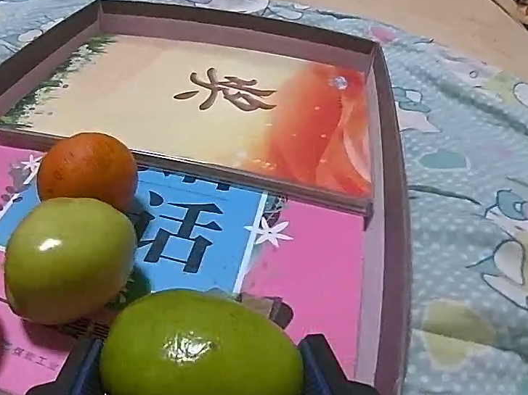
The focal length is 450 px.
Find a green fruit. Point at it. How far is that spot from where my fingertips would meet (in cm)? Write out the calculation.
Where the fingertips would meet: at (207, 353), depth ~ 12.9 cm
Green fruit: at (202, 357), depth ~ 9.8 cm
Ahead = object depth - fingertip depth = 9.8 - 12.9 = -3.1 cm
Right of the fingertips ~ -0.2 cm
Down from the fingertips ~ -0.8 cm
Straight-line distance = sqrt(ahead**2 + right**2 + down**2) = sqrt((-3.1)**2 + (-0.2)**2 + (-0.8)**2) = 3.2 cm
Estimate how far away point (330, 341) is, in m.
0.15
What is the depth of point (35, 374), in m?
0.14
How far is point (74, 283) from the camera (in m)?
0.14
